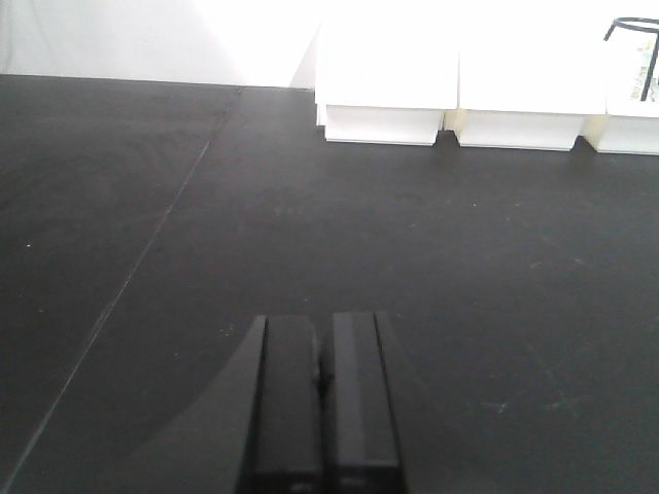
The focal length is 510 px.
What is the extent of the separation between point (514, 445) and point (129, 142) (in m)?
0.495

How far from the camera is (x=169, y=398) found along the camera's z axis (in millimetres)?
284

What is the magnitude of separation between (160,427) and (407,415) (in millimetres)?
218

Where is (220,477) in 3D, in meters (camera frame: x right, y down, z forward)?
(-0.013, 0.032, 0.064)

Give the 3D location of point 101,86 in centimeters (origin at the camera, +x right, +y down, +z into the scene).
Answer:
(-32.2, -20.1, 74.8)

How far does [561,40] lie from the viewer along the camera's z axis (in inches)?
22.52

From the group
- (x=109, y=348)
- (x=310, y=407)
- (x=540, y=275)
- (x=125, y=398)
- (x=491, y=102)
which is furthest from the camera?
(x=491, y=102)

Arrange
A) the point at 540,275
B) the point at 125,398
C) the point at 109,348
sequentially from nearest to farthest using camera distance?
the point at 125,398, the point at 109,348, the point at 540,275

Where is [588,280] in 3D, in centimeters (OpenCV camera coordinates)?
(20.4, 4.3, 39.1)

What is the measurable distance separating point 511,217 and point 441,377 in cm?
21.3

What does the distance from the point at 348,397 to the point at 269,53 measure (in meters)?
0.738

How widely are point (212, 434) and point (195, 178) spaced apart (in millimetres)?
455

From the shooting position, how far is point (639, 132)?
567mm

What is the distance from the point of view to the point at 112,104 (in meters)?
0.687

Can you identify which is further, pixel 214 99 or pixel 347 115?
pixel 214 99

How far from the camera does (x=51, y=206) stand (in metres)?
0.455

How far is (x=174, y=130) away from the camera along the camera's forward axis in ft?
2.028

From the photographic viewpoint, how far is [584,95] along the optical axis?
0.554 metres

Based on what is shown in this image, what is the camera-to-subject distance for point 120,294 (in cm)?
35.6

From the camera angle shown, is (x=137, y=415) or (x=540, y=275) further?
(x=540, y=275)

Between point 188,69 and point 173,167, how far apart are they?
31.1 cm

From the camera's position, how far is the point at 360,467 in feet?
0.227
